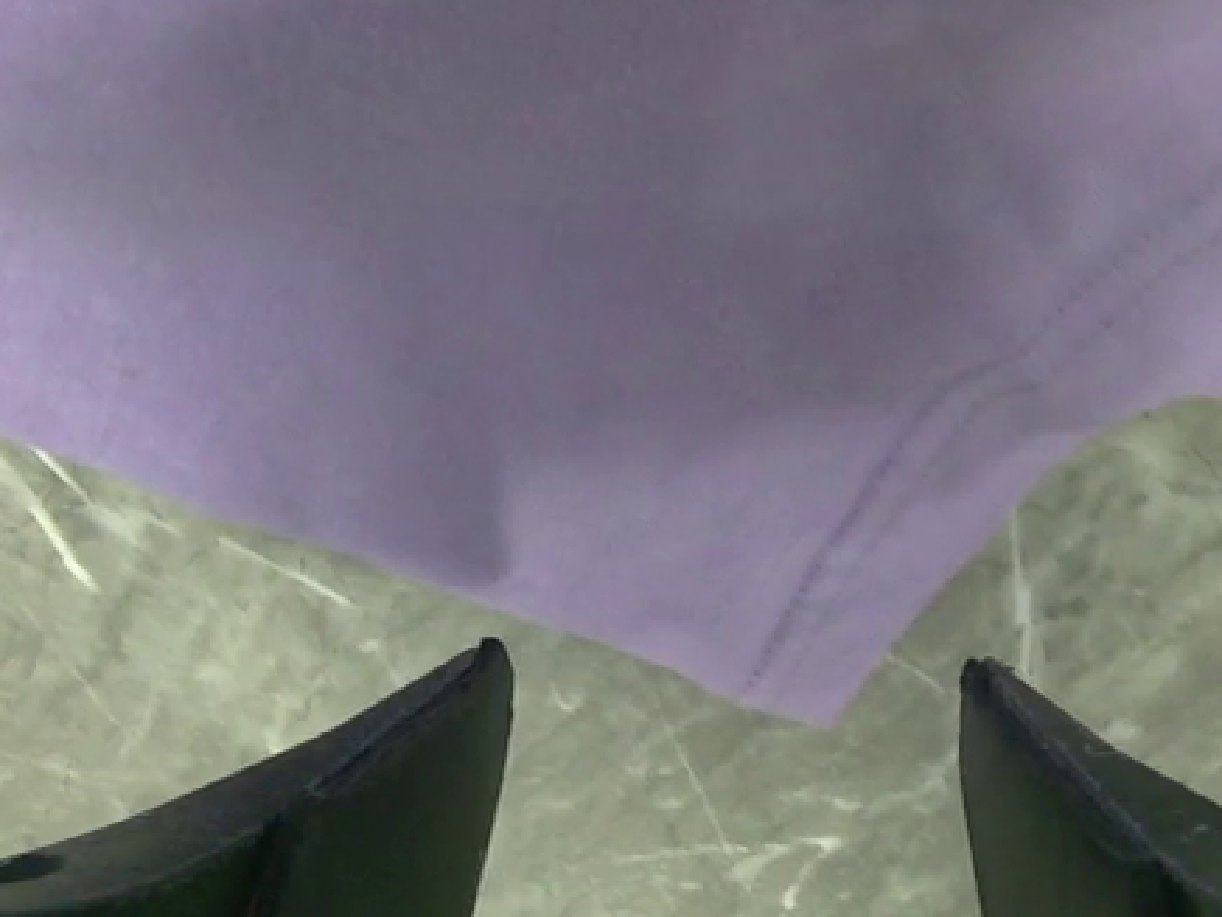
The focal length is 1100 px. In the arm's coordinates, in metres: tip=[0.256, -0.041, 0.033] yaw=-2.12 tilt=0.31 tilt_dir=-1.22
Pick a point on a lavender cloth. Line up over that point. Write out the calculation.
Lavender cloth: pixel (632, 253)
Spot straight below the gripper: (705, 563)
Gap right in the picture ≈ -0.008 m
Gap up in the picture ≈ 0.051 m
Picture right, in the arm's axes = (cos(yaw), sin(yaw)) = (cos(-2.12), sin(-2.12)) = (-0.522, -0.853)
Picture up, in the arm's axes = (-sin(yaw), cos(yaw)) = (0.853, -0.522)
Move = gap right · picture right + gap up · picture up = -0.008 · (-0.522, -0.853) + 0.051 · (0.853, -0.522) = (0.048, -0.020) m
Target = tip + move = (0.256, -0.041) + (0.048, -0.020) = (0.304, -0.061) m
Distance to move = √(0.048² + (-0.020)²) = 0.052 m
Lined up to begin with (within 0.02 m)? 0.052 ≥ 0.02, so no
